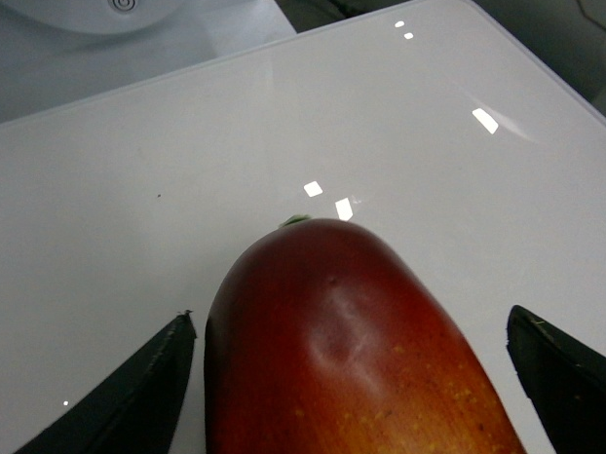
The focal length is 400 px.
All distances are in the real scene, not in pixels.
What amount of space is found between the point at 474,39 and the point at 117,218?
0.202 meters

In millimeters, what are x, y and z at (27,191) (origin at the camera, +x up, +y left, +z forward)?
(14, 109, 157)

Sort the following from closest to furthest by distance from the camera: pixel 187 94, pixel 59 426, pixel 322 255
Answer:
pixel 59 426, pixel 322 255, pixel 187 94

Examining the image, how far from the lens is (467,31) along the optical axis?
0.213 m

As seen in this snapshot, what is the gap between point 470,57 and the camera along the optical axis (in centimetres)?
20.7

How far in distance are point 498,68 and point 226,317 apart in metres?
0.197

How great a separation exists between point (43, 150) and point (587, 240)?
236mm

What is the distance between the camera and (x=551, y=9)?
0.184 m

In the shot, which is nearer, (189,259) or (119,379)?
(119,379)

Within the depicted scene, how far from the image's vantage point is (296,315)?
77 millimetres

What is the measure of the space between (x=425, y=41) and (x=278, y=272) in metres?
0.183

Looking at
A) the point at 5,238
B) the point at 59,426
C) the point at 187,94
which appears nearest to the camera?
the point at 59,426

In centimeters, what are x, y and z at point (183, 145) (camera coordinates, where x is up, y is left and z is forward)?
(3.6, 5.3, 17.5)

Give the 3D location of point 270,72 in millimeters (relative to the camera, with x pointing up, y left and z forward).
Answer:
(78, 16, 199)

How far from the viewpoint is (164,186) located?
6.58 inches

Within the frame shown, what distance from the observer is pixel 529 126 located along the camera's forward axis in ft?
0.626

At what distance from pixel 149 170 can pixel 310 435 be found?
0.451ft

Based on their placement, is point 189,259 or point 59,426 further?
point 189,259

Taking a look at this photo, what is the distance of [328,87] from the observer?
0.197 m

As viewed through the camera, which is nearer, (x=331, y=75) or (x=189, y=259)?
(x=189, y=259)

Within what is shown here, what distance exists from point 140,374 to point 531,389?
85mm

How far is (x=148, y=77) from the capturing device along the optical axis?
0.677 ft

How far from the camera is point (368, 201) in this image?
0.544 ft
